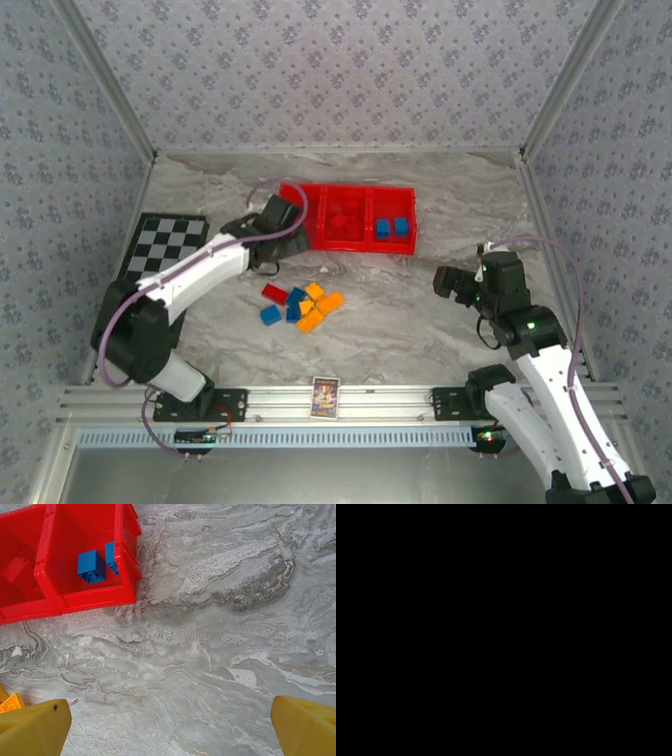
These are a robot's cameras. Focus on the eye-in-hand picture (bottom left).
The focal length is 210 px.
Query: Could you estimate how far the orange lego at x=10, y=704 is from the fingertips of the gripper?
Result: Approximately 12.2 in
